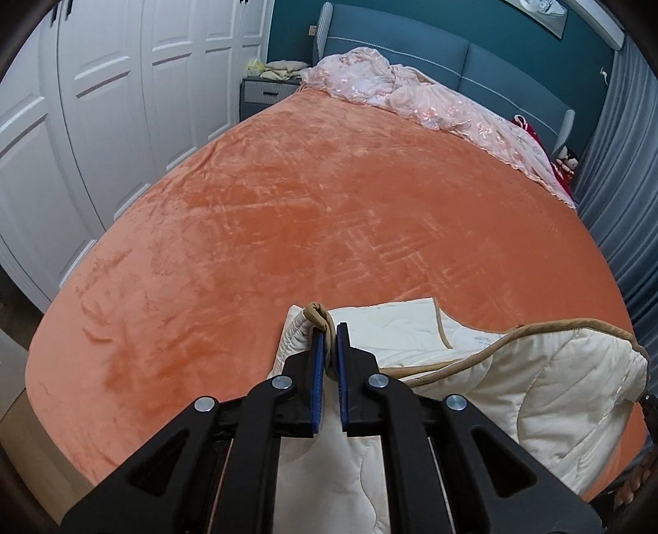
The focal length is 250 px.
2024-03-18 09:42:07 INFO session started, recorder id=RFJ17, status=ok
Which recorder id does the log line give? The log line gives the recorder id as RFJ17.
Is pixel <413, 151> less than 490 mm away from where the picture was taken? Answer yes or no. No
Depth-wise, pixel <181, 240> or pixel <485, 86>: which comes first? Pixel <181, 240>
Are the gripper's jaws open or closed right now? Nearly closed, pinching fabric
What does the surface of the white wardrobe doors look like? The doors have raised rectangular panels moulded into them.
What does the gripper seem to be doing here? It seems to be handling or folding a cream quilted item with tan trim on a bed.
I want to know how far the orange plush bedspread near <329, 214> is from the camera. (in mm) 422 mm
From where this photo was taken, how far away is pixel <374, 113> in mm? 925 mm
